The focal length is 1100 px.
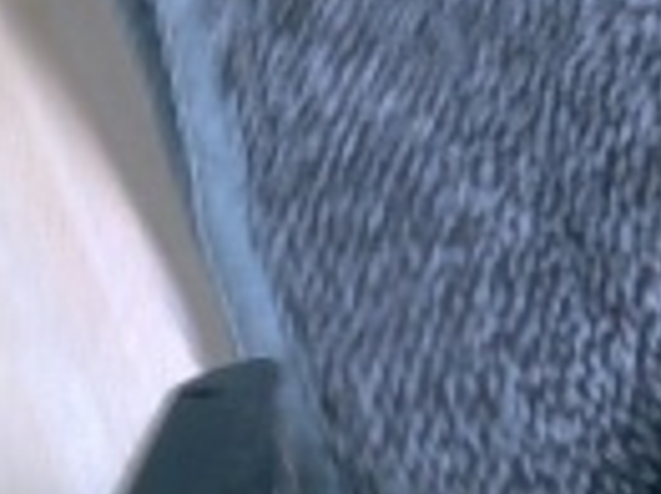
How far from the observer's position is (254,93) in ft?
0.415

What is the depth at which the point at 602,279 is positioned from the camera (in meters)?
0.105

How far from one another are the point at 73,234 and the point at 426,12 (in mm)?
50

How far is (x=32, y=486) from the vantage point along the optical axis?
115 mm

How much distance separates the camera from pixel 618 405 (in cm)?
9.5

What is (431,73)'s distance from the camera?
128 millimetres

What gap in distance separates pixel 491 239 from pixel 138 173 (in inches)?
1.97

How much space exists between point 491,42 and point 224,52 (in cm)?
3.1

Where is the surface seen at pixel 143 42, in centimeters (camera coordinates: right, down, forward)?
(-2.2, -2.4, 13.8)

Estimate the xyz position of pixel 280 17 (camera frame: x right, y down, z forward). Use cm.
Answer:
(-0.6, -2.7, 13.5)

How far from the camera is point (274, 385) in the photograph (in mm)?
92

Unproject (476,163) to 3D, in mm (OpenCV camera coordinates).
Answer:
(16, -9, 118)

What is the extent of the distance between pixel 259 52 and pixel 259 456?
0.204 ft

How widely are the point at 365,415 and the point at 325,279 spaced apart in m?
0.016

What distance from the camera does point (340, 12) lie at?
135 mm

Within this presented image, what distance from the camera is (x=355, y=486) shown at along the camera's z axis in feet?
0.303

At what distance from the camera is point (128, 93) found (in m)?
0.149
